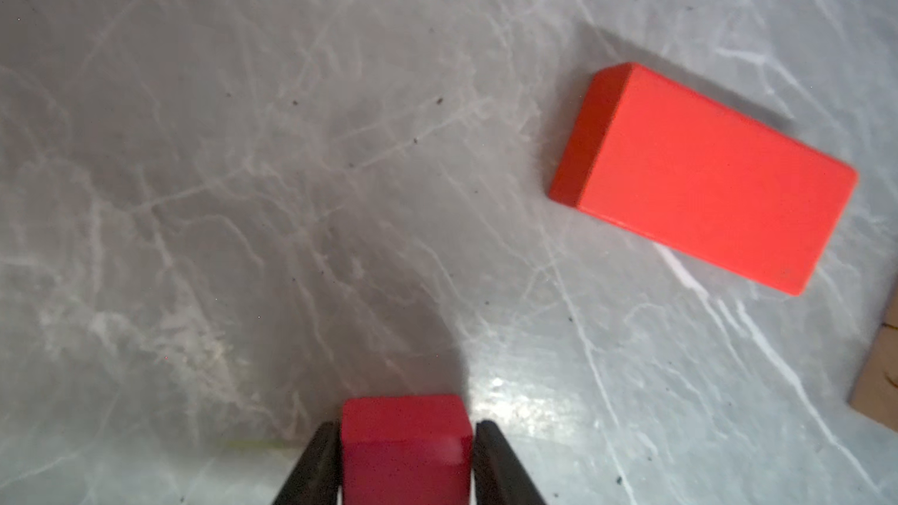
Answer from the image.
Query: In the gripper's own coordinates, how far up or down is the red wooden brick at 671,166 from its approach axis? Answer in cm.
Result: Up 6.0 cm.
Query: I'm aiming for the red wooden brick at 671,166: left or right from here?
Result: Right.
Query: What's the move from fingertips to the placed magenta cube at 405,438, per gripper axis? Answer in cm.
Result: Left 0.0 cm, up 0.9 cm, back 0.4 cm.
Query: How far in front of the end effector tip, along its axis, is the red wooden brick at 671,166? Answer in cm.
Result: ~1.7 cm.
